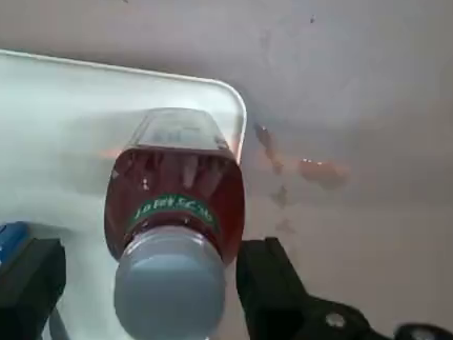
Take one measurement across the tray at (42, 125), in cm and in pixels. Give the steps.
Physical size ≈ 26.7 cm
Edge pixels: (67, 328), (104, 65)
Size in the image = √((104 - 67)² + (328 - 65)²) = 266 px
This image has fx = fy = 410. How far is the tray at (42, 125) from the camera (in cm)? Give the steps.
Distance = focal length × physical size / size in the image = 410 × 26.7 / 266 = 41.2 cm
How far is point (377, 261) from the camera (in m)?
0.401
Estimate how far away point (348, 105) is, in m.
0.377
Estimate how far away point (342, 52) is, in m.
0.370
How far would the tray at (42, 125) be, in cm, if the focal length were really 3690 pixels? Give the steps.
Distance = focal length × physical size / size in the image = 3690 × 26.7 / 266 = 370.4 cm
